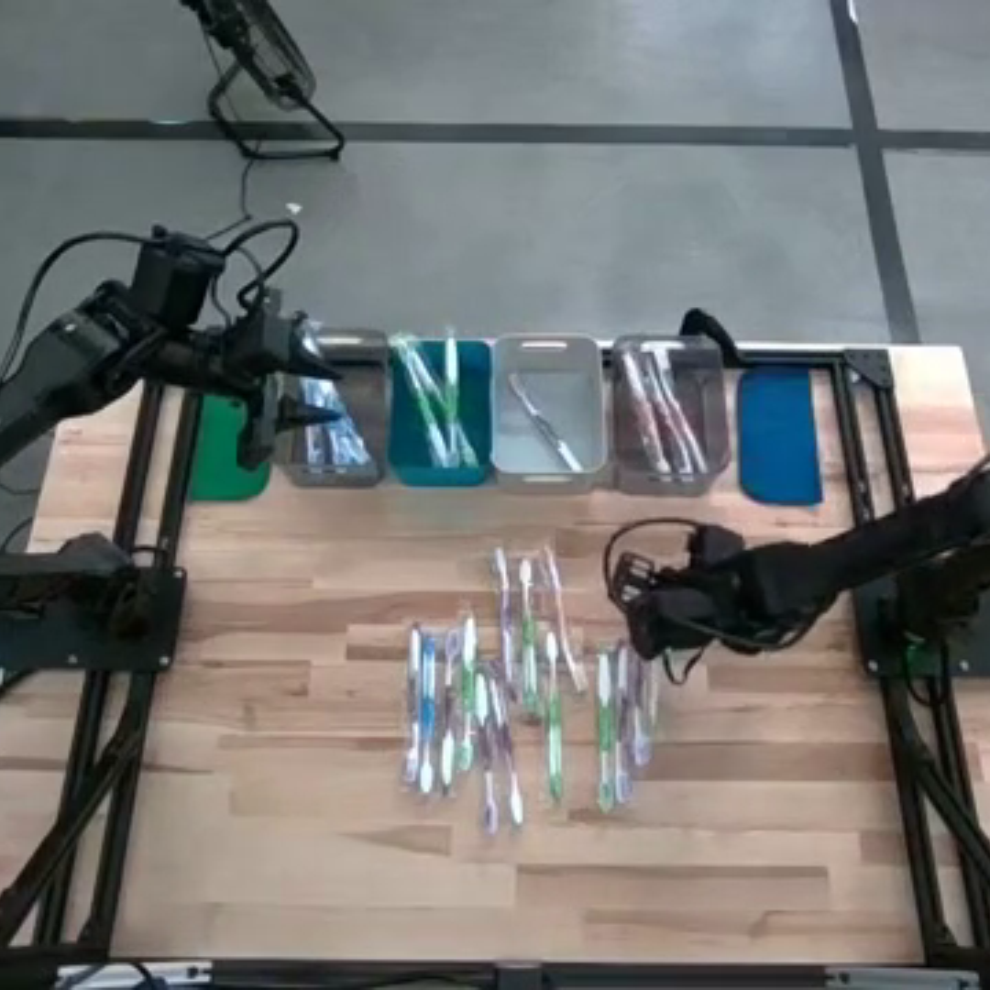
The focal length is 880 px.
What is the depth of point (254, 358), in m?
0.786
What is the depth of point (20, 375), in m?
0.710
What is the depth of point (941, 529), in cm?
69.2
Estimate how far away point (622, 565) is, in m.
0.916
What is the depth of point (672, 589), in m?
0.932
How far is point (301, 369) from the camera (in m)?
0.900
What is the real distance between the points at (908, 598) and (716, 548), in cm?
21.0
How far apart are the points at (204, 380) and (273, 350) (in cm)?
8.0
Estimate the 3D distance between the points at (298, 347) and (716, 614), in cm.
48.1
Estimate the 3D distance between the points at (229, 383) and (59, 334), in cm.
15.1
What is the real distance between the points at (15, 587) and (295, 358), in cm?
33.6
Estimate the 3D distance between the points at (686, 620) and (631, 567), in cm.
12.6
